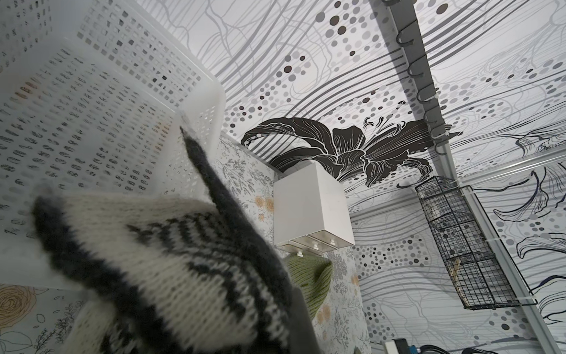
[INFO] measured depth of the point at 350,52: 40.7 cm
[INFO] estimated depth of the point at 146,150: 36.8 cm
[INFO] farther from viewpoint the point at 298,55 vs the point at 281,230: The point at 281,230
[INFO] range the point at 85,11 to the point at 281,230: 50.8 cm
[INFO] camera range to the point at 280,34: 38.0 cm
